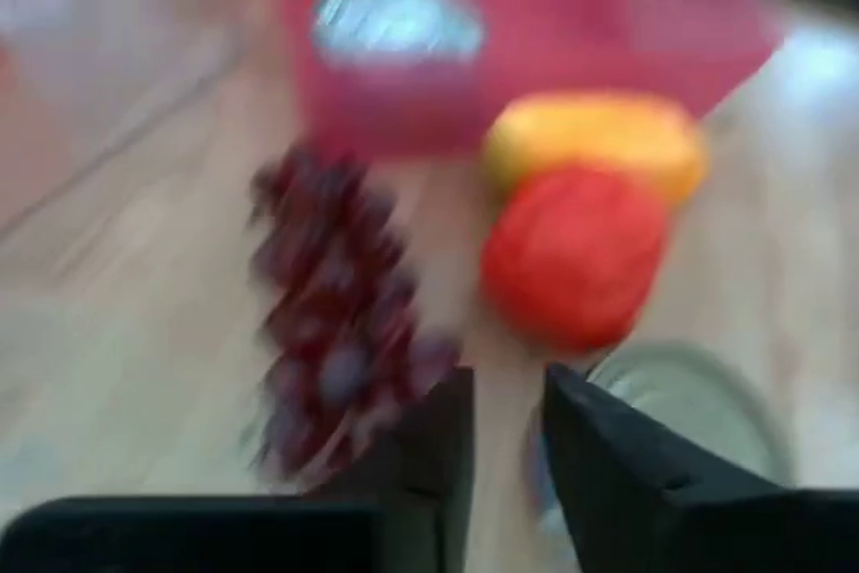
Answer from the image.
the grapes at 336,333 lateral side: Left
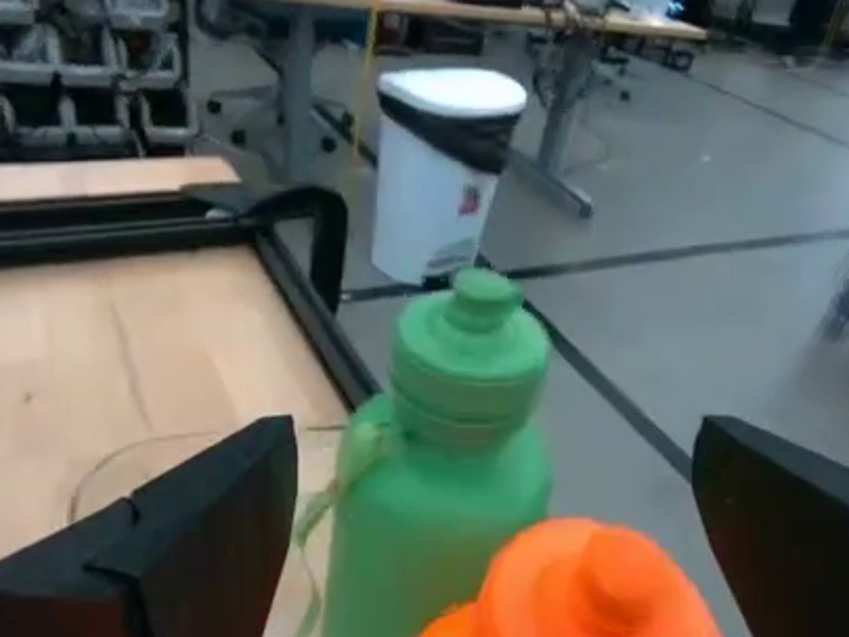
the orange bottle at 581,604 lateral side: Right
